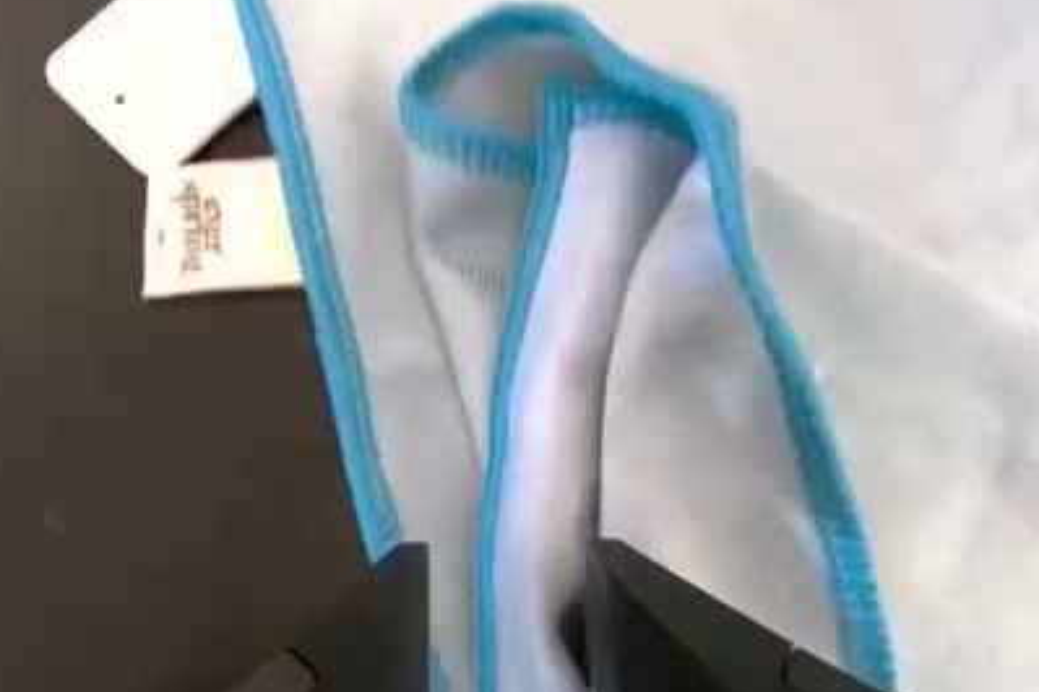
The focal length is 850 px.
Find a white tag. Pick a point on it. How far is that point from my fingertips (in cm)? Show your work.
Where the fingertips would meet: at (505, 575), depth ≈ 10.9 cm
White tag: at (220, 232), depth ≈ 15.5 cm
Ahead = object depth - fingertip depth = 15.5 - 10.9 = 4.6 cm
Right of the fingertips ≈ -4.8 cm
Down from the fingertips ≈ -5.5 cm
Total distance = sqrt(ahead^2 + right^2 + down^2) = sqrt(4.6^2 + (-4.8)^2 + (-5.5)^2) = 8.6 cm
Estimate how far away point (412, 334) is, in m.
0.147
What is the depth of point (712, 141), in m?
0.141
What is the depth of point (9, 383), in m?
0.152
